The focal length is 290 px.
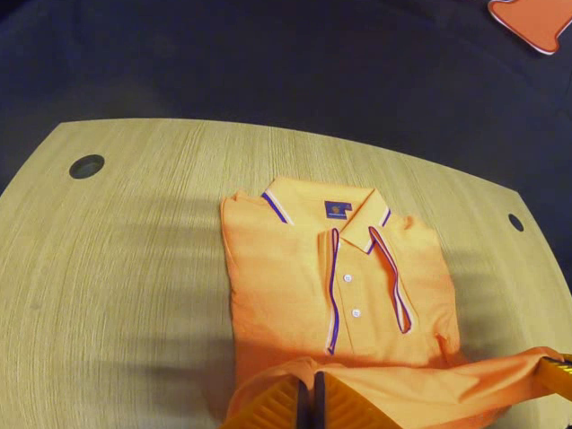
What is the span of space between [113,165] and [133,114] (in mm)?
150

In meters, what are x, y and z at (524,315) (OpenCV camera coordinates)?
(0.404, 0.176, 0.332)

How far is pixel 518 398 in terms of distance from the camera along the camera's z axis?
13.5cm

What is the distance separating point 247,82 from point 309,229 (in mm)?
283

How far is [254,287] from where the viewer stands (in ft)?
0.88

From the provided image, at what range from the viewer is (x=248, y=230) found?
31.4 cm

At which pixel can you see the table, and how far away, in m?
[95,289], 0.240 m

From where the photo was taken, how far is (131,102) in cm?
41.7

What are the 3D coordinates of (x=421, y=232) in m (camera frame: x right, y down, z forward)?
(0.194, 0.024, 0.380)

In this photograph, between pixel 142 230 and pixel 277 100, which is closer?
pixel 142 230

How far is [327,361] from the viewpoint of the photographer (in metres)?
0.24

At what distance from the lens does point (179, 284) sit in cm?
26.6

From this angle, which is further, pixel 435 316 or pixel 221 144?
pixel 221 144

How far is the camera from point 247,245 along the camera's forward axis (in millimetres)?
300

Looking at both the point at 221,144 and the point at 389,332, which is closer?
the point at 389,332

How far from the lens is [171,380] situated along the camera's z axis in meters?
0.20

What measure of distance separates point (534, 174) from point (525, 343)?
503 millimetres

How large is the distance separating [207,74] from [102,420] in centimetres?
50.8
